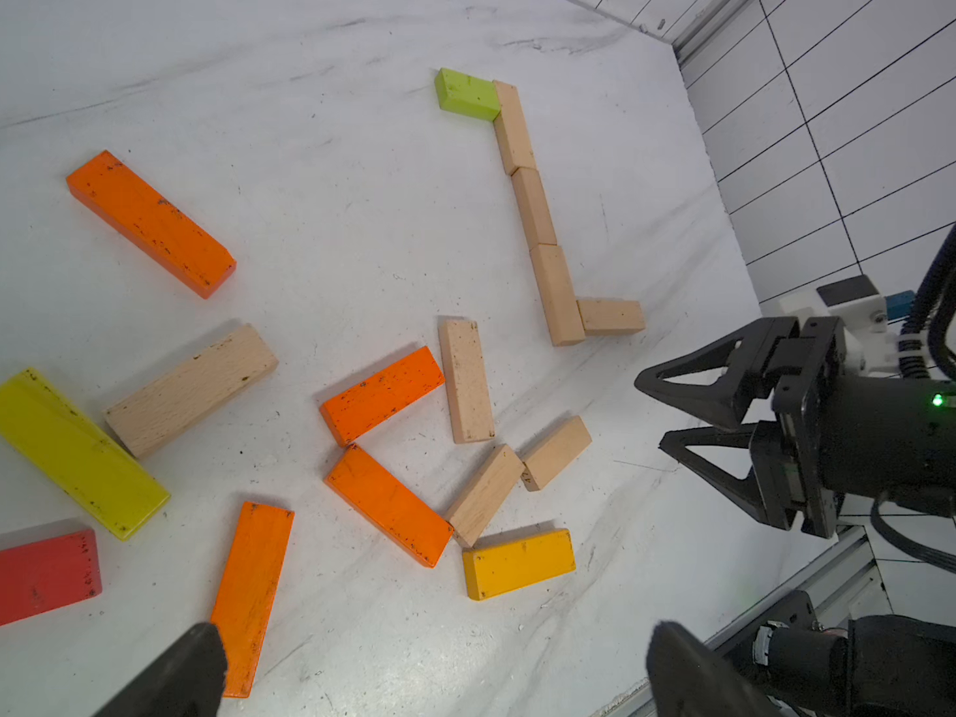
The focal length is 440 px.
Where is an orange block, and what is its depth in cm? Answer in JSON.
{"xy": [106, 186], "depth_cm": 24.8}
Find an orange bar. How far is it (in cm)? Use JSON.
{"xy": [362, 482], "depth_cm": 27.8}
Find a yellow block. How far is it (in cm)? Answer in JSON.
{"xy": [27, 411], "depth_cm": 21.0}
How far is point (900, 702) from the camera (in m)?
0.317
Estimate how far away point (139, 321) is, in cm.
25.3
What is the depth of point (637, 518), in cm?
40.2
